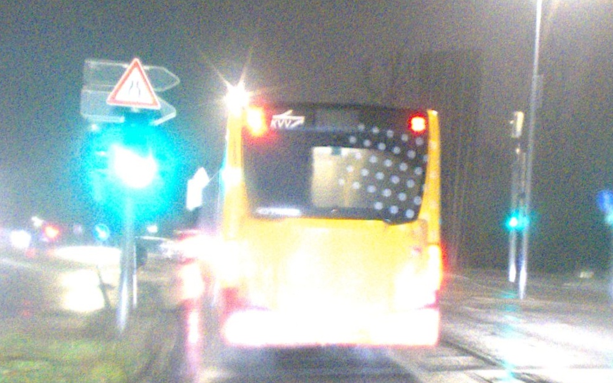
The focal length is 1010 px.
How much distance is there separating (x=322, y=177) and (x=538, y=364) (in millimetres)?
3866

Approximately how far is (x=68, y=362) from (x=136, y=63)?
20.1 ft

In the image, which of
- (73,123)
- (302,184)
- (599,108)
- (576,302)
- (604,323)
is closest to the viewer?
(302,184)

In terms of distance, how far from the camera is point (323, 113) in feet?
36.5

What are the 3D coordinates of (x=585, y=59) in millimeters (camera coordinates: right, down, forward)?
(4945, -2231, 17763)

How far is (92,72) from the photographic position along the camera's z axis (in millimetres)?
16397

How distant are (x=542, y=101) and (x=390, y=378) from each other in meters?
19.1

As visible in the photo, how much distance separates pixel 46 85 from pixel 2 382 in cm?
742

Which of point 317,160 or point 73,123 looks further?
point 73,123

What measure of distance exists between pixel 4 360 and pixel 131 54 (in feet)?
21.4

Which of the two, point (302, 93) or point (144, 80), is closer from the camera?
point (302, 93)

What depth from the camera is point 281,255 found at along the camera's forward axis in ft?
36.0

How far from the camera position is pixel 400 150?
11.1 m

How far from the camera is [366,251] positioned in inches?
434

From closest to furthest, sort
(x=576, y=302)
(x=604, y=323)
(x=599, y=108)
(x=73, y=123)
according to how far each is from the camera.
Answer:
(x=73, y=123) → (x=599, y=108) → (x=604, y=323) → (x=576, y=302)

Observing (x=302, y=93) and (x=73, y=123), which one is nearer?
(x=302, y=93)

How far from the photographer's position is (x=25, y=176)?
19.9 feet

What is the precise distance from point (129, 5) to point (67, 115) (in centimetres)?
194

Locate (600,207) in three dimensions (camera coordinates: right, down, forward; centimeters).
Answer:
(890, 46, 3008)

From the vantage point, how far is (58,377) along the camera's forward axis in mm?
10227

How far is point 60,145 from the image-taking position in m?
16.2

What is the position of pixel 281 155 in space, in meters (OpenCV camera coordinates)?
(-0.27, -0.38, 11.03)

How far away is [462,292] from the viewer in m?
11.1
